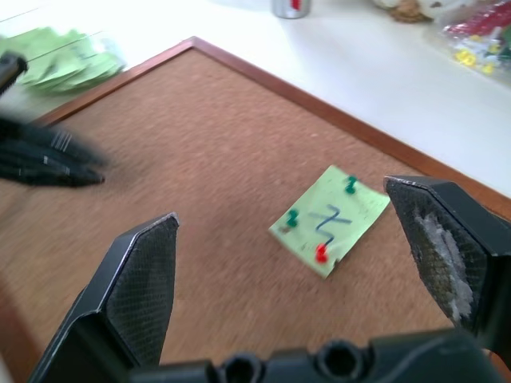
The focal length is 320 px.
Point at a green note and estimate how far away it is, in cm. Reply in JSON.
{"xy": [352, 213], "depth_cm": 23.1}
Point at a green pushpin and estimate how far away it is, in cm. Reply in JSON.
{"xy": [350, 189], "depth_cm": 24.0}
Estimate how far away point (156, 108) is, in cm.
30.3
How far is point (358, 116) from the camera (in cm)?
31.1
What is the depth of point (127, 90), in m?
0.321
